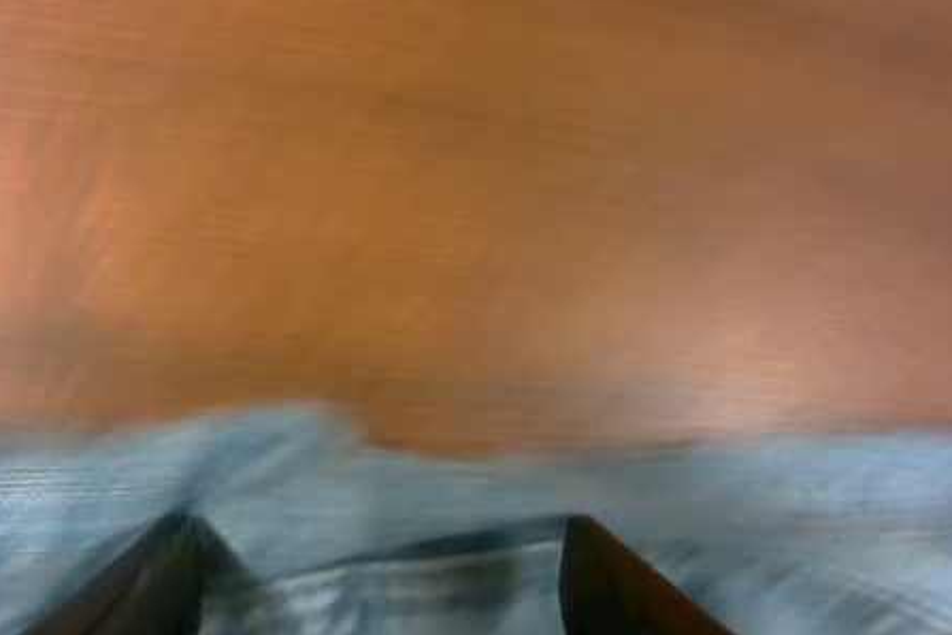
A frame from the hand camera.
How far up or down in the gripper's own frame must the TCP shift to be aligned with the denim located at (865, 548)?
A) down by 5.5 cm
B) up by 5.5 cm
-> A
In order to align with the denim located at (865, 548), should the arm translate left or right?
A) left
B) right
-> B
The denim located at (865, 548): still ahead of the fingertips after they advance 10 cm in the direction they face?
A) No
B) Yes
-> A
